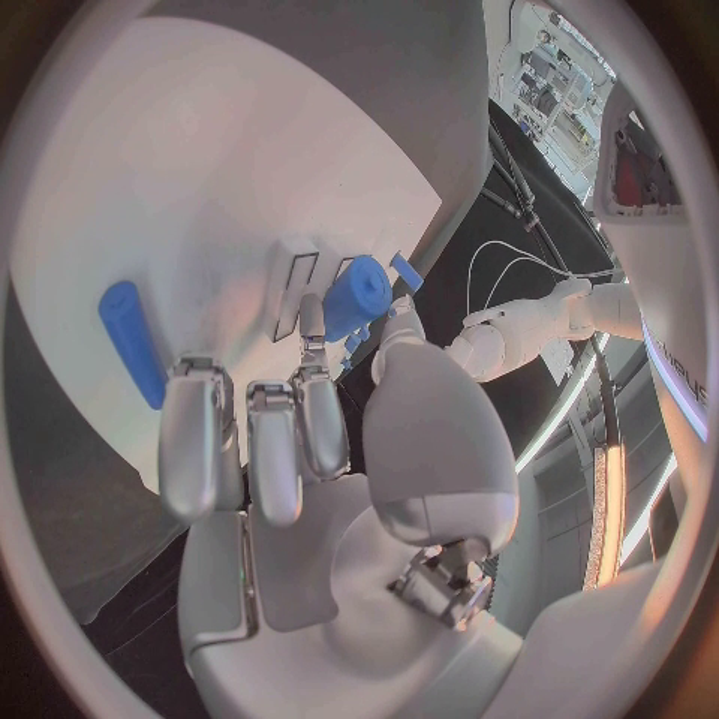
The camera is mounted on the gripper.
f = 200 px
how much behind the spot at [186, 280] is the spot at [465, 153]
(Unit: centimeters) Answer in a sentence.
The spot at [465, 153] sits 13.0 cm further back.
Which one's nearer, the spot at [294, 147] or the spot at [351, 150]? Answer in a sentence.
I'd say the spot at [294, 147].
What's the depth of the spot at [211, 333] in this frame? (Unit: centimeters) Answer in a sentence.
The camera is 8.9 cm from the spot at [211, 333].
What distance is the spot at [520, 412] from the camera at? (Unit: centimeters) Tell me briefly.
Maybe 70.0 cm.
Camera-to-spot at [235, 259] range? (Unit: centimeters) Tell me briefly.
Looks like 7.7 cm.
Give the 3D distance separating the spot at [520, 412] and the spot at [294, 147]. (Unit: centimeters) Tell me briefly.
103.5 cm or so.
